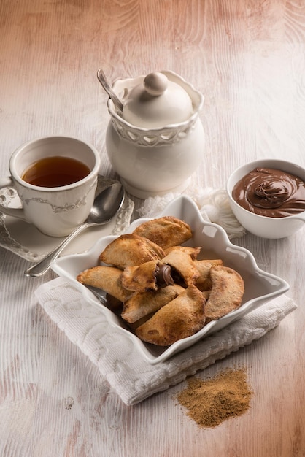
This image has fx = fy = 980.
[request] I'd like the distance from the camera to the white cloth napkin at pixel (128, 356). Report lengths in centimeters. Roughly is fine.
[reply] Maybe 87 centimeters.
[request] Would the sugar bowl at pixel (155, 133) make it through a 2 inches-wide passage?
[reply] no
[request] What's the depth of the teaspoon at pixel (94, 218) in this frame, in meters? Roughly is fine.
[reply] It's about 0.98 meters away.
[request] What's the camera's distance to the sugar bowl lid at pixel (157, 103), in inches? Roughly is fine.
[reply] 38 inches.
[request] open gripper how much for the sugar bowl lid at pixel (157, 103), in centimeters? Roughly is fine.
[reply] I'd estimate 7 centimeters.
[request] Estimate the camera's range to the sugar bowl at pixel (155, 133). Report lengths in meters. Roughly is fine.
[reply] The sugar bowl at pixel (155, 133) sits about 0.96 meters away.
